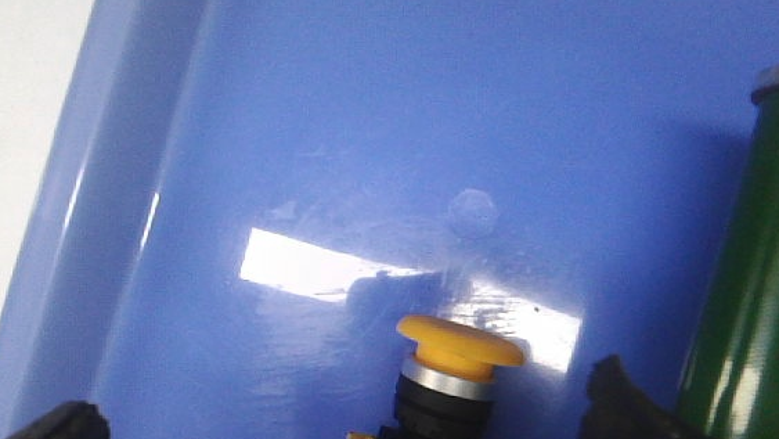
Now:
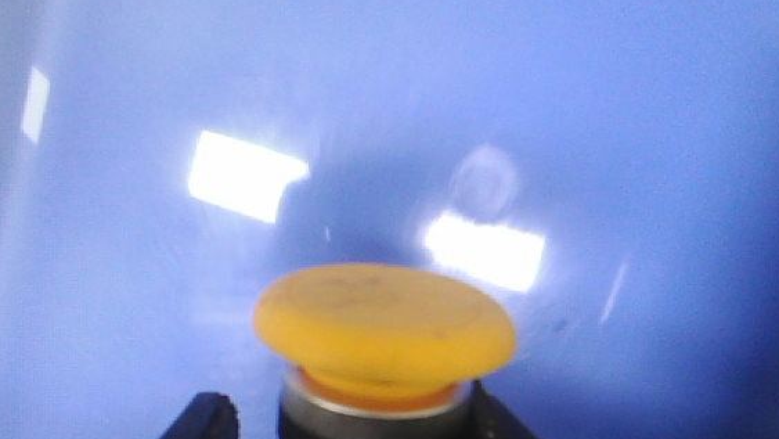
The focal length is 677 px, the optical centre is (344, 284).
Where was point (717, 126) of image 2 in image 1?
[629, 163]
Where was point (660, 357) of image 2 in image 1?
[601, 331]
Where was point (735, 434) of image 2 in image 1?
[662, 389]
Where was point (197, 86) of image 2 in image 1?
[264, 144]
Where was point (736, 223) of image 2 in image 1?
[649, 231]
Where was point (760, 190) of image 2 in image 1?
[665, 207]
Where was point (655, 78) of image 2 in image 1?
[582, 131]
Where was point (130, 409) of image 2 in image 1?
[211, 374]
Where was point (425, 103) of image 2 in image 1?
[422, 151]
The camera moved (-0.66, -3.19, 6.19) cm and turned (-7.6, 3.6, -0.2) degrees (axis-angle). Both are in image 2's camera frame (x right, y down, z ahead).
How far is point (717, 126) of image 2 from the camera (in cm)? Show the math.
Same point in image 1: (629, 163)
Lens distortion: small
Without the rotation = (629, 163) rotated by (7.6, -3.6, 0.2) degrees = (589, 73)
Parallax in x = 589 − 717 = -128 px
Pixels from centre = 589 − 344 = 245 px
Depth = (focal length × move right − pixels from centre × move ahead) / parallax = (677 × (-0.66) − 245 × 6.19) / (-128) = (-446.82 − 1516.55) / (-128) = -1963.37 / (-128) = 15.3 cm
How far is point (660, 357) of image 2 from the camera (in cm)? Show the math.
Same point in image 1: (601, 331)
Lens distortion: small
Without the rotation = (601, 331) rotated by (7.6, -3.6, 0.2) degrees = (553, 242)
Parallax in y = 242 − 357 = -115 px
Pixels from centre = 242 − 284 = -42 px
Depth = (focal length × move down − pixels from centre × move ahead) / parallax = (677 × (-3.19) − (-42) × 6.19) / (-115) = (-2159.63 − (-259.98)) / (-115) = -1899.65 / (-115) = 16.5 cm
